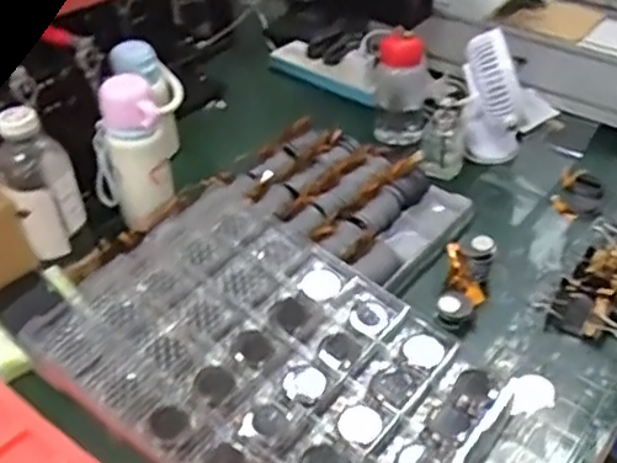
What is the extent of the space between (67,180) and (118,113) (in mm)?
105

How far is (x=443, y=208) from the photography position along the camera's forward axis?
1017 millimetres

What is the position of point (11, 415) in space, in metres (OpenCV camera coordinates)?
(-0.310, 0.193, 0.781)

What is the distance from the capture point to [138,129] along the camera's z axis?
36.44 inches

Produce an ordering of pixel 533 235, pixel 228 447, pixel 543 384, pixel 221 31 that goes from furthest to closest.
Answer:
pixel 221 31 > pixel 533 235 > pixel 543 384 > pixel 228 447

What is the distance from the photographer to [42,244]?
0.90 metres

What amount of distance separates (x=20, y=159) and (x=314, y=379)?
16.58 inches

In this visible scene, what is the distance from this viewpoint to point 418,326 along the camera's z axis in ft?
2.66

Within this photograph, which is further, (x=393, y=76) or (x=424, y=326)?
(x=393, y=76)

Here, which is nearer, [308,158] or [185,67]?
[308,158]

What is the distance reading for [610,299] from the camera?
83.8cm

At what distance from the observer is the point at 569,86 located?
1.16 meters

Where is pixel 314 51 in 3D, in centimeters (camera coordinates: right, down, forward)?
(1.2, -34.7, 140.0)

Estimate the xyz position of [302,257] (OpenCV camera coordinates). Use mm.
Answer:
(-7, 32, 876)

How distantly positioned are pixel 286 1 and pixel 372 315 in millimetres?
973

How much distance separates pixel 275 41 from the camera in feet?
5.00

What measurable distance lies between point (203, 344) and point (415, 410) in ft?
0.77

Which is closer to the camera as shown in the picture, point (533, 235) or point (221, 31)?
point (533, 235)

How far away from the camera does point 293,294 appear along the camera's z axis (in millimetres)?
827

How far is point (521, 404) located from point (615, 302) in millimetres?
183

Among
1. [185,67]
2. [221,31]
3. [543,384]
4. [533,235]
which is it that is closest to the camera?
[543,384]

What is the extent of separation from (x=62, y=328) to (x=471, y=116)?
0.68m

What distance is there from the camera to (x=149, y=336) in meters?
0.80
